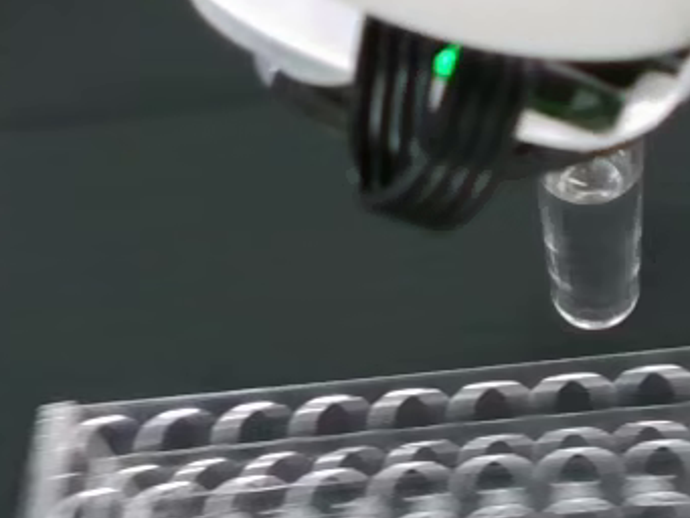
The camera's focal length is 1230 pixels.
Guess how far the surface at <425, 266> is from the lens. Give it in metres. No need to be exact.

The depth is 0.48 metres.

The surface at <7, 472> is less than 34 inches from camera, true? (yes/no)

yes

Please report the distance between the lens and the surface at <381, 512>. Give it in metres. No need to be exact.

About 0.42 metres from the camera.

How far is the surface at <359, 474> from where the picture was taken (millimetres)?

The surface at <359, 474> sits about 426 millimetres away.

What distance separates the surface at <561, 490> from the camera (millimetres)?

It's about 409 millimetres away.

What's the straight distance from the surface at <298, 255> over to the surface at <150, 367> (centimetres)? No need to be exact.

roughly 7 centimetres

